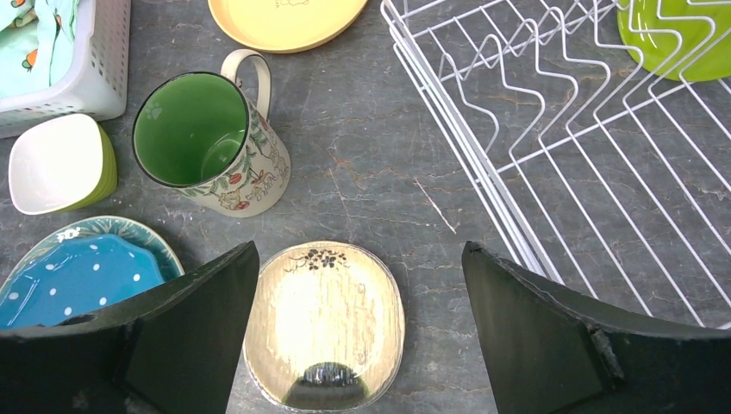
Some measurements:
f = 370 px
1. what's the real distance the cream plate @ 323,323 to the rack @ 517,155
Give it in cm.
25.1
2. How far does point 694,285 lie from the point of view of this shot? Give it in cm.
32.5
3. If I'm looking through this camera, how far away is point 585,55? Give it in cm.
38.5
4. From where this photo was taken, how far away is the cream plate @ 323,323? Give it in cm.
35.0
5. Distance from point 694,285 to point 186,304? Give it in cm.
41.1
